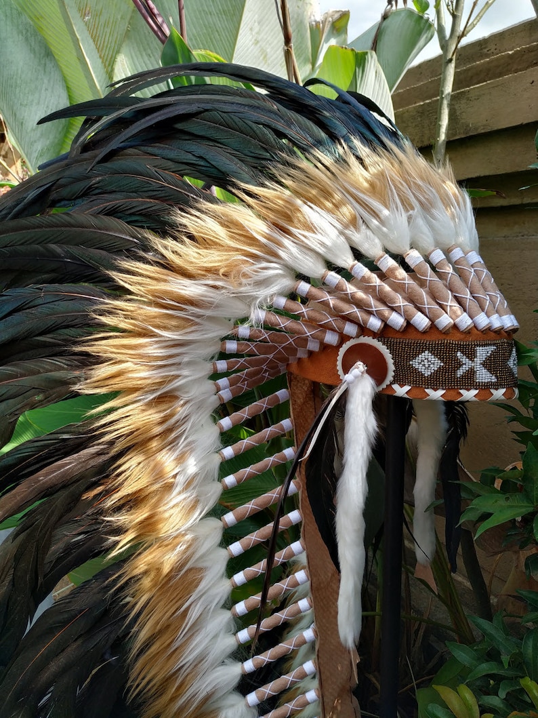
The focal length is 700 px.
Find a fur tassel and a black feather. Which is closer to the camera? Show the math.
Fur tassel: at (353, 504), depth ≈ 60.2 cm
Black feather: at (453, 477), depth ≈ 68.8 cm
Compare the depths: 60.2 < 68.8
Answer: fur tassel
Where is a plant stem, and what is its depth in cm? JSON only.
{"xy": [476, 575], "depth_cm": 88.2}
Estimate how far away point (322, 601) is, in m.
0.65
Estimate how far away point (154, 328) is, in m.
0.63
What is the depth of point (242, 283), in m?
0.62
